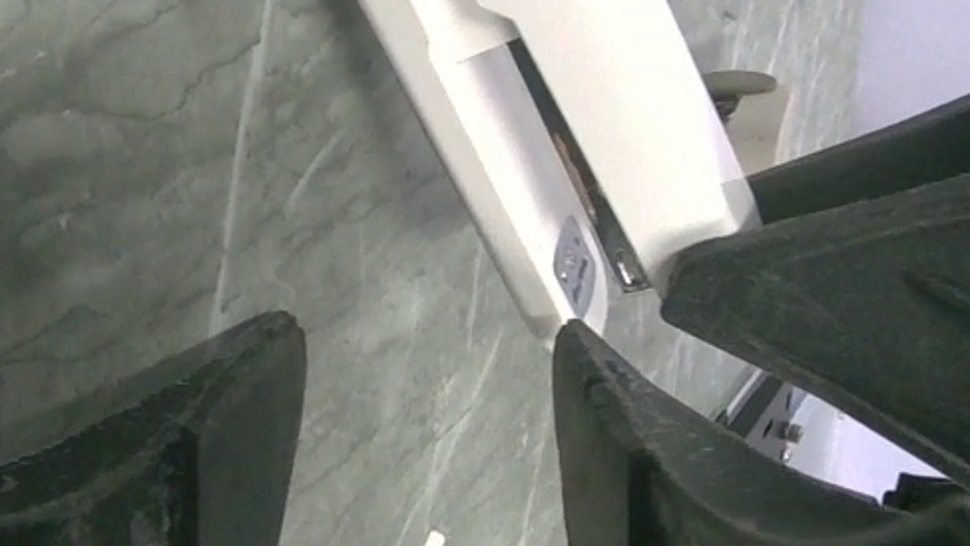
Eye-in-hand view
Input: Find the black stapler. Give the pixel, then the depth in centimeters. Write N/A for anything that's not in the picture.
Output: N/A
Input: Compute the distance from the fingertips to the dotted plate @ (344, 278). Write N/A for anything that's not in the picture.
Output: N/A
